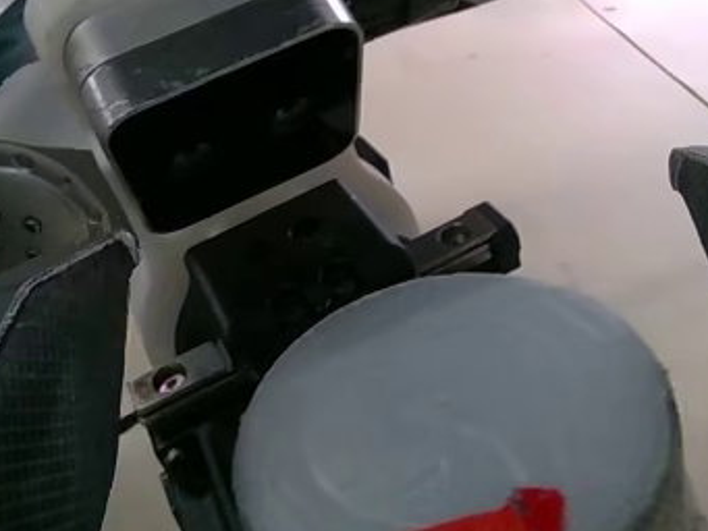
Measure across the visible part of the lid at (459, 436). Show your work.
Real size ≈ 4.8 cm
Opposite edges: (235, 489), (670, 388)
Size in pixels = √((670 − 235)² + (489 − 388)²) = 447 px
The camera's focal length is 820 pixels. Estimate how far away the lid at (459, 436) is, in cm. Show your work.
Distance = focal length × real size / size in pixels = 820 × 4.8 / 447 = 8.8 cm
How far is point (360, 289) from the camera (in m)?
0.131
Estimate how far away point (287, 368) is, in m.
0.094
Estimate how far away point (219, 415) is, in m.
0.128
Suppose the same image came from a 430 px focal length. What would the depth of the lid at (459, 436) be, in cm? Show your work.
Distance = focal length × real size / size in pixels = 430 × 4.8 / 447 = 4.6 cm
